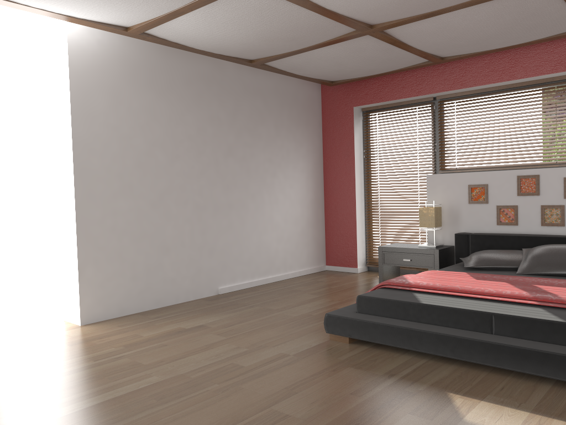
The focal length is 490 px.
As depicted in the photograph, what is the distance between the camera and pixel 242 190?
5421mm

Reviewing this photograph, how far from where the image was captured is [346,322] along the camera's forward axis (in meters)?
3.30

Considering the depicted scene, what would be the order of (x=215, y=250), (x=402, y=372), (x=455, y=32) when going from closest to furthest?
(x=402, y=372) < (x=455, y=32) < (x=215, y=250)

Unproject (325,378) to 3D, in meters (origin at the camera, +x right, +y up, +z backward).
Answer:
(0.23, -0.92, -2.72)

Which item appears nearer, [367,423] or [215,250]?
[367,423]

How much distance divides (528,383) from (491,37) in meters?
2.96

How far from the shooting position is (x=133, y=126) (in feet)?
14.4

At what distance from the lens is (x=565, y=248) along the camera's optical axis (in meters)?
3.98

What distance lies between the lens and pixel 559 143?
191 inches

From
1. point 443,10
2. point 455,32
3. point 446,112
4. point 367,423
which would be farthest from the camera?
point 446,112

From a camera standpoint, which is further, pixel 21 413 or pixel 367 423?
pixel 21 413

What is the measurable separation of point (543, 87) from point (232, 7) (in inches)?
132

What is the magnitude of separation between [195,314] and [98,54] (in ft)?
7.79

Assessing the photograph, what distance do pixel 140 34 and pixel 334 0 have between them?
64.7 inches

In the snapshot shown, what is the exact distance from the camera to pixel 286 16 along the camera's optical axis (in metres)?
3.65

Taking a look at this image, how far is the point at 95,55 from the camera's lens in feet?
13.6

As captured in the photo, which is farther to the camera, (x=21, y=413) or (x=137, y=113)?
(x=137, y=113)

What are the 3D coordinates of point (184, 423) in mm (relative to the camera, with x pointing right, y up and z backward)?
(-450, -960, -2237)

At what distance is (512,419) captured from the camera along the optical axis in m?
2.18

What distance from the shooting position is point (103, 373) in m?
2.91

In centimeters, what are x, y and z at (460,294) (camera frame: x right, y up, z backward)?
(118, -54, -326)

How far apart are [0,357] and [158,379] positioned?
1.28 m

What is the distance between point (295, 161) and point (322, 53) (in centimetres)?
171
